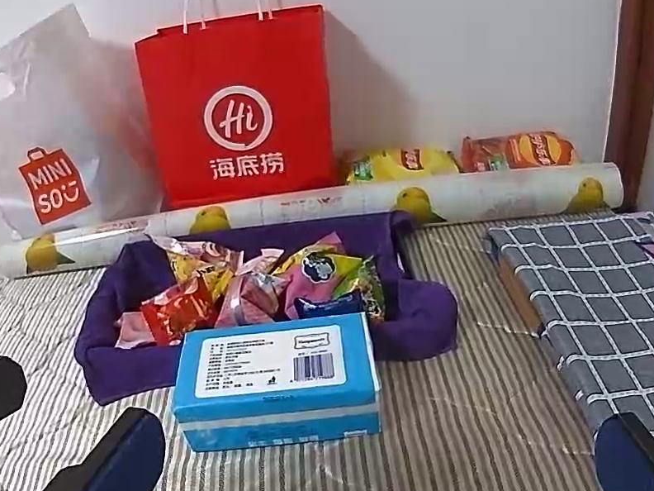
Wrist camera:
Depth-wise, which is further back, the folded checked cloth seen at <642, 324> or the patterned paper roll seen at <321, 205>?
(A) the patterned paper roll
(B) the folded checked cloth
A
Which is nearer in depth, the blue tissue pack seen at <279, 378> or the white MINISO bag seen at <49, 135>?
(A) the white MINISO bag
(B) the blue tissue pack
B
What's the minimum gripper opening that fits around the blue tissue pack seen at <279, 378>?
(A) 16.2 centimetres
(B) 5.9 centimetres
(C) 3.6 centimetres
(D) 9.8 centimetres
D
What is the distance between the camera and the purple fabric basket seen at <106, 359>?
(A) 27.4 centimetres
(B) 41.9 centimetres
B
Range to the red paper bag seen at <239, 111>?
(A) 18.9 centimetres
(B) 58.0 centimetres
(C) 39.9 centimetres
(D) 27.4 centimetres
B
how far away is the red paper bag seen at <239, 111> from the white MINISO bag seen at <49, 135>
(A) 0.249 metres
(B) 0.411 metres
A
